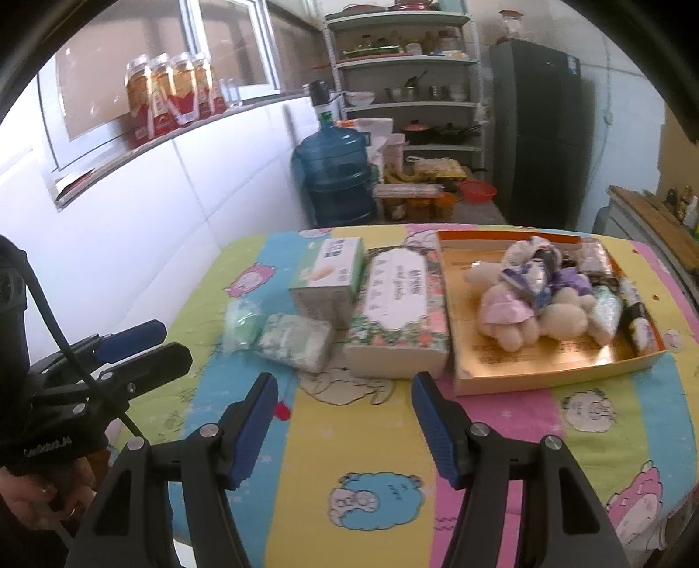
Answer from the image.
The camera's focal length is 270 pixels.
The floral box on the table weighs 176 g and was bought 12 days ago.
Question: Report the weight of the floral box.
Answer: 176 g

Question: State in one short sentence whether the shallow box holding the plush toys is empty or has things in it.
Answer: The box has things in it.

Question: How far is the spot at 295,343 from where the picture was taken?
Answer: 0.270m

Question: Along the viewing direction, how far away is the orange cardboard tray at 546,372?
Answer: 0.178m

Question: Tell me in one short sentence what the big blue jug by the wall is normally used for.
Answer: It is normally used for storing and dispensing drinking water.

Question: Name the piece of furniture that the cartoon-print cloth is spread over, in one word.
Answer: Table

Question: Determine whether the striped cartoon-print tablecloth at 371,472 or the spot at 519,269 is closer to the camera.
Answer: the striped cartoon-print tablecloth at 371,472

